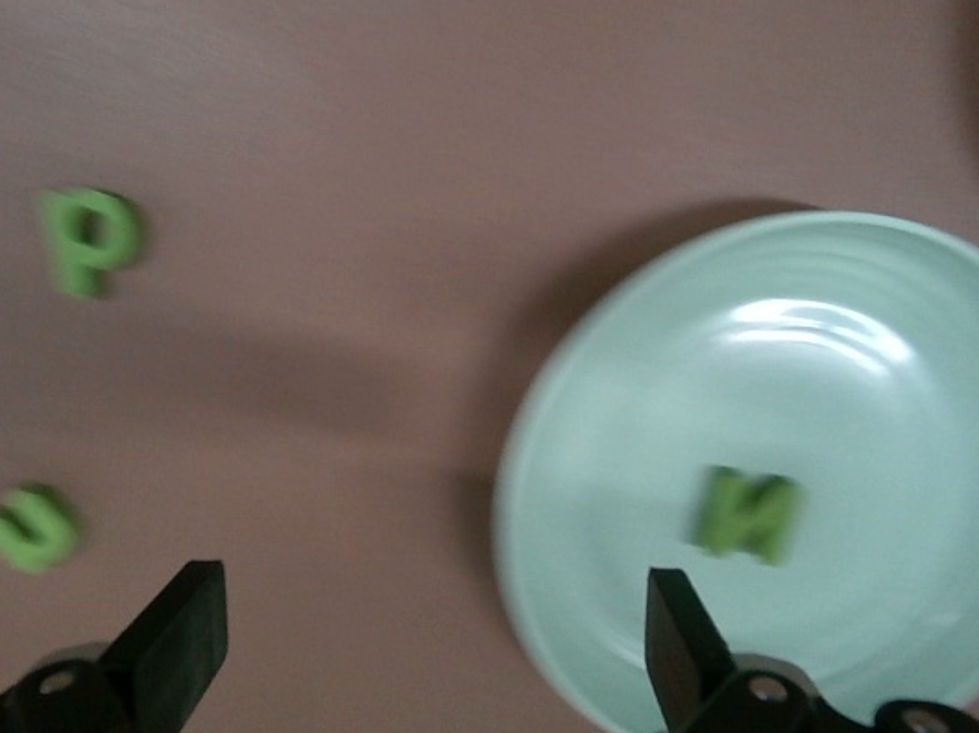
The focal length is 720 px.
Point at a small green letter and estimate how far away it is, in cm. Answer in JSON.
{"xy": [93, 226], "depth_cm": 22.3}
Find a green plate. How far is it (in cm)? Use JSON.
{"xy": [856, 355], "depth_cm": 24.5}
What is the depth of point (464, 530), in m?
0.256
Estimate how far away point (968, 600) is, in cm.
25.8
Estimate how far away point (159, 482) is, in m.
0.245
